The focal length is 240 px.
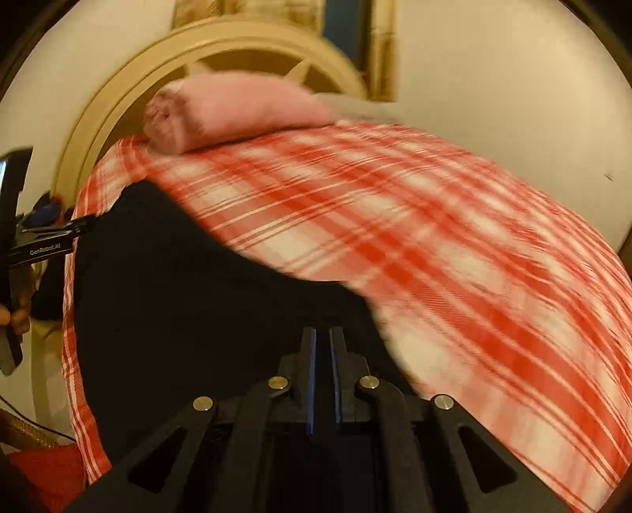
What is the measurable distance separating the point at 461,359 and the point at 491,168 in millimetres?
1007

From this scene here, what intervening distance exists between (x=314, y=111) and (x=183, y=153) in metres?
0.45

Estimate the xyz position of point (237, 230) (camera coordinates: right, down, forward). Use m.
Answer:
(-0.095, -0.048, 0.270)

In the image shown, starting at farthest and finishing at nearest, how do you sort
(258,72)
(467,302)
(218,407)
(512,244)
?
(258,72) > (512,244) > (467,302) > (218,407)

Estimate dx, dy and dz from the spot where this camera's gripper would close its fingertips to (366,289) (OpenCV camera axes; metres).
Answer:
(0.044, -0.020, 0.093)

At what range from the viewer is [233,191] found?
0.34 m

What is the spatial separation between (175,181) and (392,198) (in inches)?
15.21

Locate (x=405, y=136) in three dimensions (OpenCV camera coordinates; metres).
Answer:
(0.362, -0.564, 0.853)

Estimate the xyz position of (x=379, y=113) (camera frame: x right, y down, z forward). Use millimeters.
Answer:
(307, -798, 1013)

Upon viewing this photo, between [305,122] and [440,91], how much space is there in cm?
135.4

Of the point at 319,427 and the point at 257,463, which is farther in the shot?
the point at 319,427

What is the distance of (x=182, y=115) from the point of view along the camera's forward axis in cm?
44.1

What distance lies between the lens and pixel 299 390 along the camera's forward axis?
2.90 inches

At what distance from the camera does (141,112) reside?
0.60 m

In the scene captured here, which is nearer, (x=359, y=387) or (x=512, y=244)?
(x=359, y=387)

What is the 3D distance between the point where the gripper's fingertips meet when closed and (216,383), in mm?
62

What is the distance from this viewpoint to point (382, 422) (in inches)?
2.19

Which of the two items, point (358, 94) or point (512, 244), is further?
point (358, 94)

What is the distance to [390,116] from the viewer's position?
3.469 ft

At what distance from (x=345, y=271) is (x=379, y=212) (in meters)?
0.14

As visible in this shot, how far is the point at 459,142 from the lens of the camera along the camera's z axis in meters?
1.38

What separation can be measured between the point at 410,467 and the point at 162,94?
832 millimetres

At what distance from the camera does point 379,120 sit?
99.5 cm

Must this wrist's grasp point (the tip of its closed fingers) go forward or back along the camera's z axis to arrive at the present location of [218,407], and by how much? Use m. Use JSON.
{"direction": "back", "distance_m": 0.066}

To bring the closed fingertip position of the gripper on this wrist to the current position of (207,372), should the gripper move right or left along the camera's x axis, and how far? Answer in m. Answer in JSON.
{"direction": "left", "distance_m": 0.061}

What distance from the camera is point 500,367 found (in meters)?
0.16

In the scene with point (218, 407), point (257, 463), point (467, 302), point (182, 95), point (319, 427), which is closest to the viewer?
point (257, 463)
